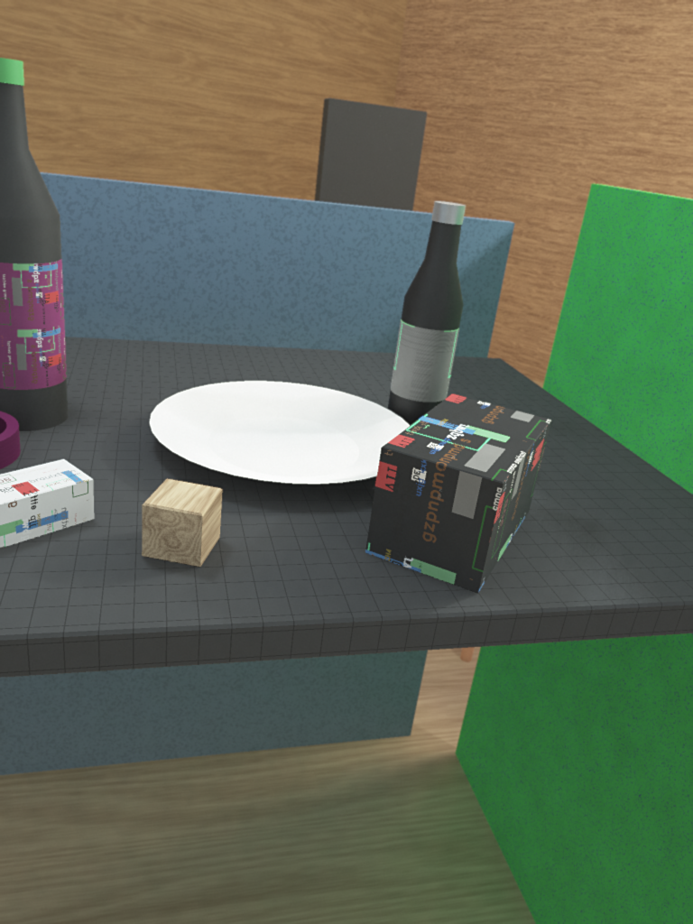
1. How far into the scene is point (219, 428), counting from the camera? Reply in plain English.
Somewhere near 0.712 metres.
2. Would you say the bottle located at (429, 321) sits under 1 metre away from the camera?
Yes.
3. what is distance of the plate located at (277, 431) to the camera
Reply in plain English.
The camera is 0.721 metres from the plate located at (277, 431).
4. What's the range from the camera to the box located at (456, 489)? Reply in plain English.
0.487 metres or so.
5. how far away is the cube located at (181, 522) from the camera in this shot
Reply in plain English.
About 0.482 metres from the camera.
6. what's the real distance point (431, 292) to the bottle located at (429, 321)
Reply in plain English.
It's about 0.028 metres.
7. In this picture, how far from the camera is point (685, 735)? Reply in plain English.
0.844 metres from the camera.
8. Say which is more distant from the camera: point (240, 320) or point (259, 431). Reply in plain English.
Point (240, 320) lies farther out.
